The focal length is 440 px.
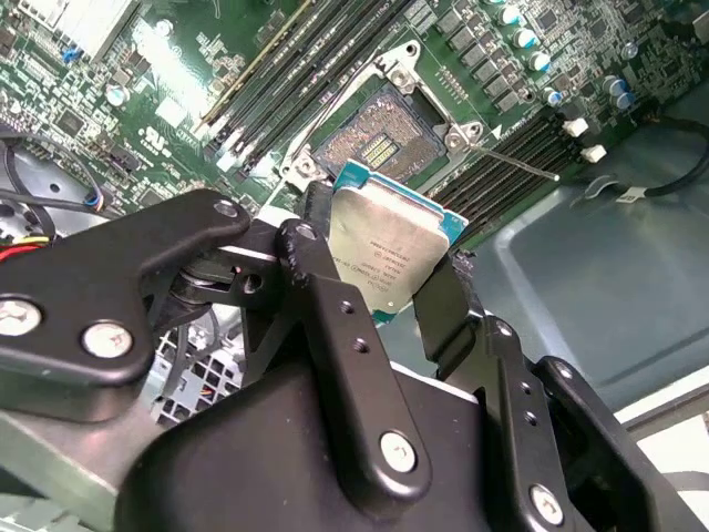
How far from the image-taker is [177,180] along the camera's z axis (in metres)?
0.260

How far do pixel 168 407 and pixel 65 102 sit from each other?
0.193m

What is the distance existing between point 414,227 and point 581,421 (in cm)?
7.1

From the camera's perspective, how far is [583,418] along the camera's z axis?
0.098 meters

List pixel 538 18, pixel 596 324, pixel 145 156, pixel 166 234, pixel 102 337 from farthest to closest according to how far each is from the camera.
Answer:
pixel 145 156
pixel 538 18
pixel 596 324
pixel 166 234
pixel 102 337

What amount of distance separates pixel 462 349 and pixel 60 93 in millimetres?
248

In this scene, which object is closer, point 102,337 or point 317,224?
point 102,337

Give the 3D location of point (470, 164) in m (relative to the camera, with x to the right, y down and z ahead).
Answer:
(0.069, -0.058, 0.255)

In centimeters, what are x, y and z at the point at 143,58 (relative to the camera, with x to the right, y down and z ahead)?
(-10.8, -10.6, 22.4)

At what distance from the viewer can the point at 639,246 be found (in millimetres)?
202

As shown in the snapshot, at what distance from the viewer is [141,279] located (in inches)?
2.91

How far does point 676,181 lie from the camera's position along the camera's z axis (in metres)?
0.203

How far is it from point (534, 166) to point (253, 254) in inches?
8.02

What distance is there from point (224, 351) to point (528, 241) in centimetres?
24.6

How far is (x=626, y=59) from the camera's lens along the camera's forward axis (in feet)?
0.738

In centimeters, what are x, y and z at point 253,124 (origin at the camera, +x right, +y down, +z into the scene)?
(-5.4, -7.6, 23.9)

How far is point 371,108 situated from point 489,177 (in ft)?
0.263

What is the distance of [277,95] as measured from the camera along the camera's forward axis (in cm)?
23.2

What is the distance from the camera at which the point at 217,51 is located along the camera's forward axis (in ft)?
0.732

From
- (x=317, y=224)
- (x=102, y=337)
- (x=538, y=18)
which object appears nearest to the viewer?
(x=102, y=337)

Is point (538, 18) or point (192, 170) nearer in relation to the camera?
point (538, 18)

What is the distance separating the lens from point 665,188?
0.677ft

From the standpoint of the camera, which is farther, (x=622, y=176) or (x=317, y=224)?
(x=622, y=176)
